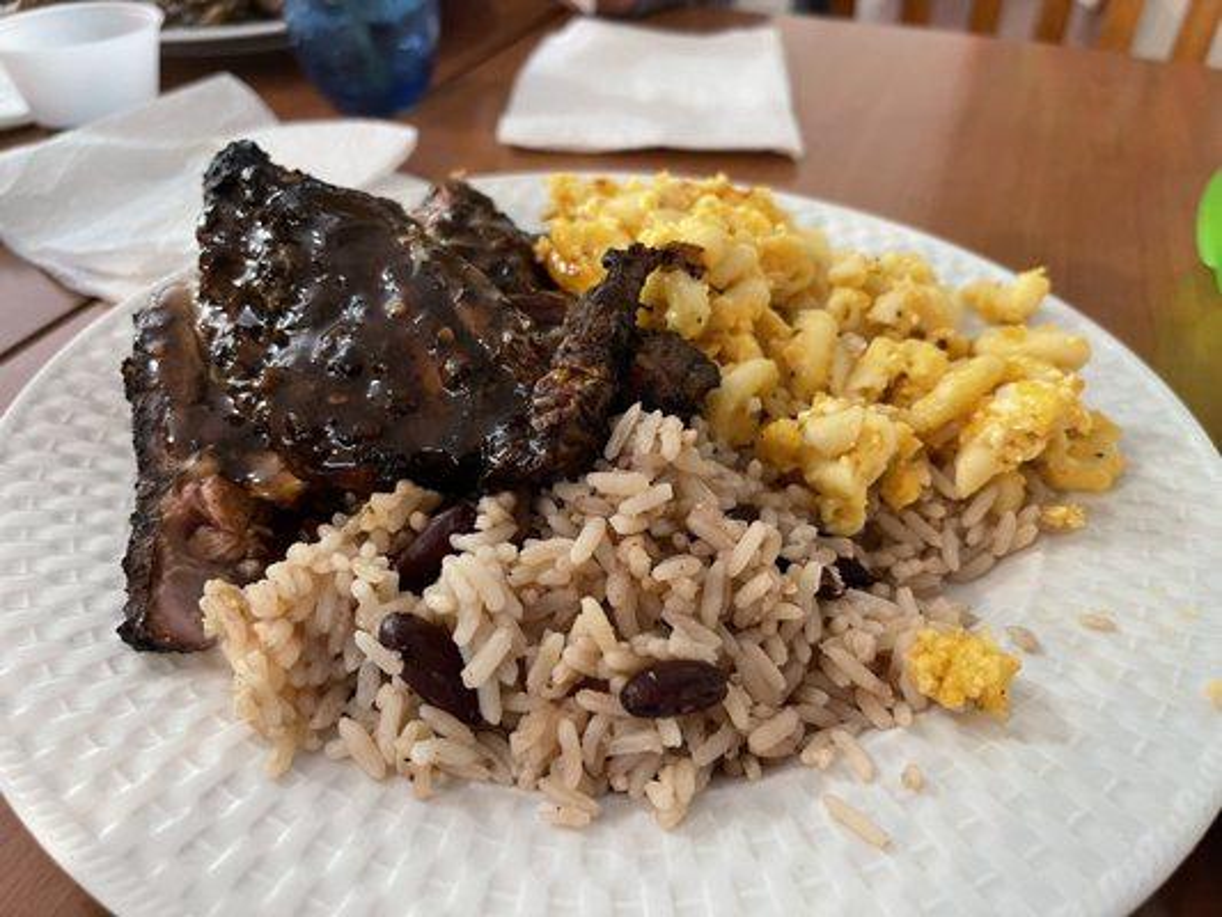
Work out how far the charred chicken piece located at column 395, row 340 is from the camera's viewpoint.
About 30.8 cm.
